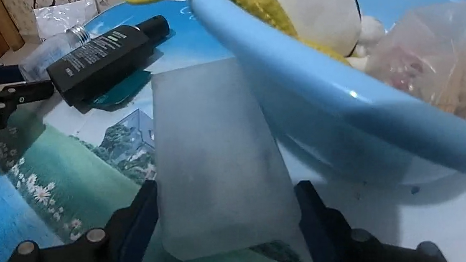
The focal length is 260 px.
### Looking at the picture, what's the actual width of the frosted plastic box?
It measures about 5.7 centimetres.

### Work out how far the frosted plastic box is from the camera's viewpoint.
I'd estimate 11.7 centimetres.

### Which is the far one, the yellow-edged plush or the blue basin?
That's the yellow-edged plush.

